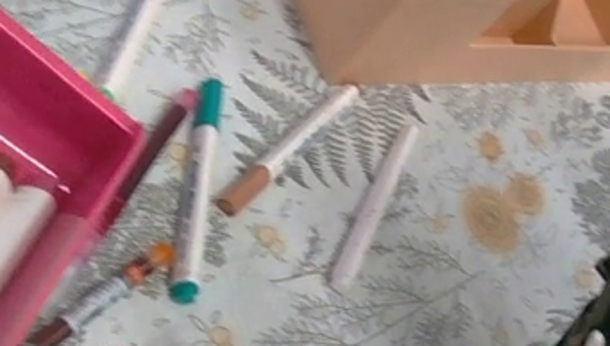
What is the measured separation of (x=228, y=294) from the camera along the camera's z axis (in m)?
0.371

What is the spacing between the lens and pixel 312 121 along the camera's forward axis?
1.420ft

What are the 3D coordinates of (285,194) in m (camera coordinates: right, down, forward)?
(-0.009, 0.012, 0.414)

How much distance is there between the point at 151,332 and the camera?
1.137 ft

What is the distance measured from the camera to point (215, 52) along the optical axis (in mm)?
438

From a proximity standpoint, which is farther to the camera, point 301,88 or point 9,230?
point 301,88

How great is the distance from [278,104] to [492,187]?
149 millimetres

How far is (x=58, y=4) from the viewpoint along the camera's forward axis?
0.410 m

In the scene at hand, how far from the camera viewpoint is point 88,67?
39.8 cm

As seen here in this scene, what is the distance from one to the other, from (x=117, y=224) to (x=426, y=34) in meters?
0.200

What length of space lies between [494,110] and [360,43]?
0.135 metres

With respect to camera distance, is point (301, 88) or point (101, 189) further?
point (301, 88)

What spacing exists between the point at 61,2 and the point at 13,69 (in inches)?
7.30

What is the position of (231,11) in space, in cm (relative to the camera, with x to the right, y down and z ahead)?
(-3.9, -8.9, 45.8)

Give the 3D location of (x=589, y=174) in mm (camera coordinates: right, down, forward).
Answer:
(205, 1, 536)

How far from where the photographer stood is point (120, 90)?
39.6 centimetres

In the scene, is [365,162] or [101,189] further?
[365,162]

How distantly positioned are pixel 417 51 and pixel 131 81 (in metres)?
0.162

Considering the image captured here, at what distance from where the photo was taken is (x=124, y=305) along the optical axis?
348mm

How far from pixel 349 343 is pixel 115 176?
18.9cm

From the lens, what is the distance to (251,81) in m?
0.440
